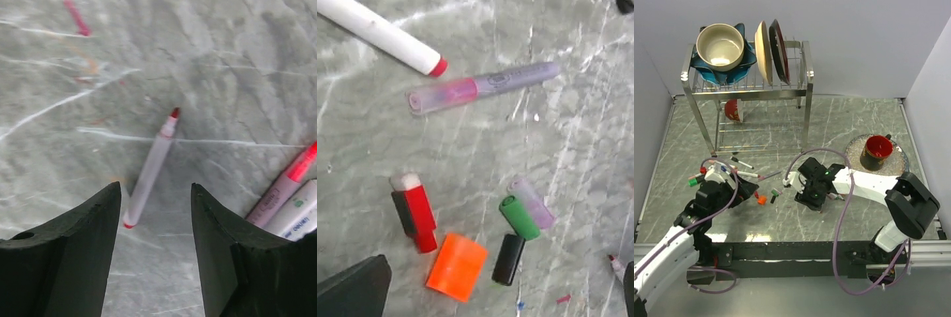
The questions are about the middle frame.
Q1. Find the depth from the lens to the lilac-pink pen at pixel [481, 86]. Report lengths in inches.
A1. 9.1 inches

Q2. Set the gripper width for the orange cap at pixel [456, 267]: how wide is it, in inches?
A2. 1.0 inches

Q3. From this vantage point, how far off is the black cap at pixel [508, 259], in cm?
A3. 25.4 centimeters

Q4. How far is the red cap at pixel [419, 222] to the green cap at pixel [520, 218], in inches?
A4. 2.9 inches

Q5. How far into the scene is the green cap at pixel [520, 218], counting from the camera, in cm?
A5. 25.9 centimeters

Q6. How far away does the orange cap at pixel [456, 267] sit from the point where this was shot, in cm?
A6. 21.9 centimeters

